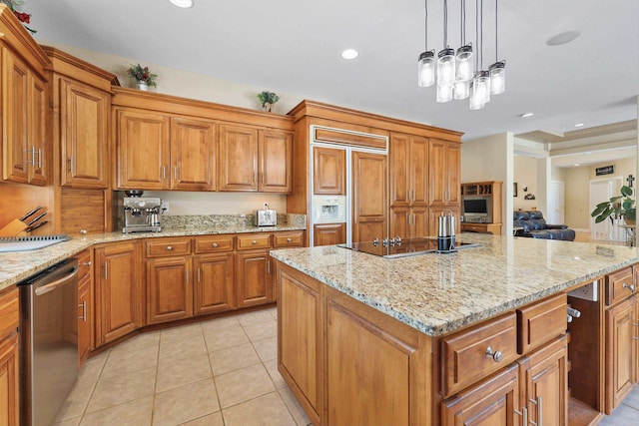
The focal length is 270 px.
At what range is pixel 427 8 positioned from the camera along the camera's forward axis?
7.10 ft

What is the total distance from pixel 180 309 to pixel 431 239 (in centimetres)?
246

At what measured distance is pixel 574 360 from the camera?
1.54 metres

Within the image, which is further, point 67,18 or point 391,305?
point 67,18

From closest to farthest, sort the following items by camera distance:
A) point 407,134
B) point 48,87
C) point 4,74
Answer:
point 4,74 → point 48,87 → point 407,134

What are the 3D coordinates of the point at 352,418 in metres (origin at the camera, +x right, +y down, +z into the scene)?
(0.13, 0.81, 1.08)

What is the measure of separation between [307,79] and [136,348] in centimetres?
332

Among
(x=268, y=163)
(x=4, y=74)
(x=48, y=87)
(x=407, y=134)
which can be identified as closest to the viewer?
(x=4, y=74)

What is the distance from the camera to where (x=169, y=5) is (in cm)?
213

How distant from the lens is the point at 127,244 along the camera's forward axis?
2398 mm

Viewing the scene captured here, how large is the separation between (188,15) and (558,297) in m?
3.06

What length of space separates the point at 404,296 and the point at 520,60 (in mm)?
3397

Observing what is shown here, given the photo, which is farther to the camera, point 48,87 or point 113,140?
point 113,140

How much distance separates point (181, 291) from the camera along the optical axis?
2.71 meters

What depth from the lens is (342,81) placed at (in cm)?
344

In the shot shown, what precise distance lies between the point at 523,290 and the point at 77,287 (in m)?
2.44

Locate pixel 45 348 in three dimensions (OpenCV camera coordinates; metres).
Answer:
(-1.35, 0.67, 1.34)

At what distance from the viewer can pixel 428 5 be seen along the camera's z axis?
213 centimetres

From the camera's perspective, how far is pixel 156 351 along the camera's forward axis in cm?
227

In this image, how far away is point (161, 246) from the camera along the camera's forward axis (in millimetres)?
2607

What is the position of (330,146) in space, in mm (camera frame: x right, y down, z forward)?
(143, -835, 3402)

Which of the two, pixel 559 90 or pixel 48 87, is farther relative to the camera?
pixel 559 90

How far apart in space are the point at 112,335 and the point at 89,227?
0.99 metres
